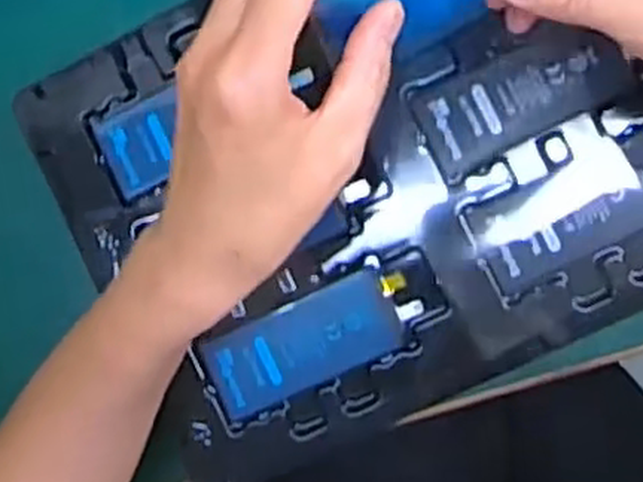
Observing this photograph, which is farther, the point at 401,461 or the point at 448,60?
the point at 401,461

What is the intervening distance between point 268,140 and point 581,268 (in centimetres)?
19.6

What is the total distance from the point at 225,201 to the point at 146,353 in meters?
0.080

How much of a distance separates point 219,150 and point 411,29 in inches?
6.68

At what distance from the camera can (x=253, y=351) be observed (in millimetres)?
456

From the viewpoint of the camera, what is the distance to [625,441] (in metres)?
0.659

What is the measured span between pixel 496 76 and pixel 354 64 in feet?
0.432

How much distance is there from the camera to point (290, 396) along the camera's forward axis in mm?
456

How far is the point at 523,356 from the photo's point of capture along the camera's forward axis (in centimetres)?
44.6

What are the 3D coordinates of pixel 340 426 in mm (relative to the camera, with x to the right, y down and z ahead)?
(9, 90, 449)

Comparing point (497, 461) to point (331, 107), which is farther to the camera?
point (497, 461)

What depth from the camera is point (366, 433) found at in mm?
451

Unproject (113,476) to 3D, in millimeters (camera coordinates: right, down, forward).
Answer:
(-101, 114, 446)

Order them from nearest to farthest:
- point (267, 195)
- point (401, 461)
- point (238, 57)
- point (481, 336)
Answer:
point (238, 57), point (267, 195), point (481, 336), point (401, 461)

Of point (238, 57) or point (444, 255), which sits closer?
point (238, 57)

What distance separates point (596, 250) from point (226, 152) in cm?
20.9

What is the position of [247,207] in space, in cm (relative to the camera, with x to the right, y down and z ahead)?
(-2.6, -1.2, 32.1)

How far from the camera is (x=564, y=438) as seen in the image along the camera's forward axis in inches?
25.56

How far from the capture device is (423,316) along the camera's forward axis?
0.444m

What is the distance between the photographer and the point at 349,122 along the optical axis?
12.87 inches

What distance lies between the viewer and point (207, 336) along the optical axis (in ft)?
1.496

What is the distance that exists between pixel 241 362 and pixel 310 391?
3.7 centimetres

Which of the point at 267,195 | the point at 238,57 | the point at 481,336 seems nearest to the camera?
the point at 238,57
